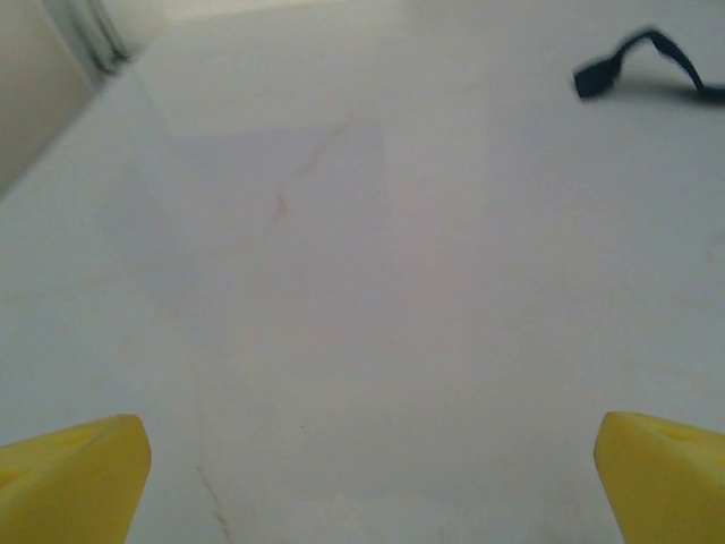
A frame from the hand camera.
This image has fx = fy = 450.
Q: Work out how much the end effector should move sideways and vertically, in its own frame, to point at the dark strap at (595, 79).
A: 13 cm to the right / 6 cm up
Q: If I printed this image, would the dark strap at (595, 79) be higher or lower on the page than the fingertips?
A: higher
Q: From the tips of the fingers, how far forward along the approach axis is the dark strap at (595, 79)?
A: 21 cm
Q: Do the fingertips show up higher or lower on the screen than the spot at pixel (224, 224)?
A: lower
